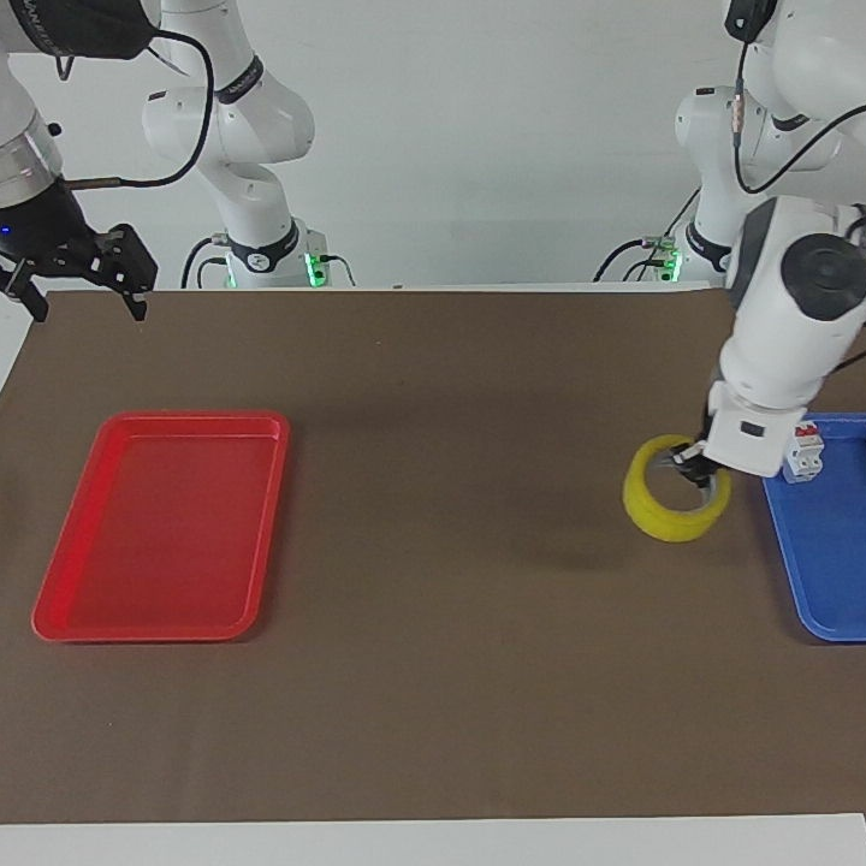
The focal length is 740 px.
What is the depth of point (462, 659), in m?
0.881
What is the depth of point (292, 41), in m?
1.503
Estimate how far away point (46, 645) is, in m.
0.872
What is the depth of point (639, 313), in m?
1.226
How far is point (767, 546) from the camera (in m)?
0.970
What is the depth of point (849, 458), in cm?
105.5
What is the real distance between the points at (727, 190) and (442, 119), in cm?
75.3
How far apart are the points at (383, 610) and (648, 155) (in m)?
1.318
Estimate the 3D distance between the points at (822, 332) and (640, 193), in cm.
141.0
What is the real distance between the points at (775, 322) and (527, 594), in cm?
50.1
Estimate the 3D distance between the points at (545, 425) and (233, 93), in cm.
64.3
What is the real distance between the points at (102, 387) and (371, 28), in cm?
90.7
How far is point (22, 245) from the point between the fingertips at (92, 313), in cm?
13.2
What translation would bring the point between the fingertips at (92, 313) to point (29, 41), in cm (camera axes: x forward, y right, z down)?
-18.3, 5.6, -16.4
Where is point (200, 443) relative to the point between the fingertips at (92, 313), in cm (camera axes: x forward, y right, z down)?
33.9, -3.3, 13.0
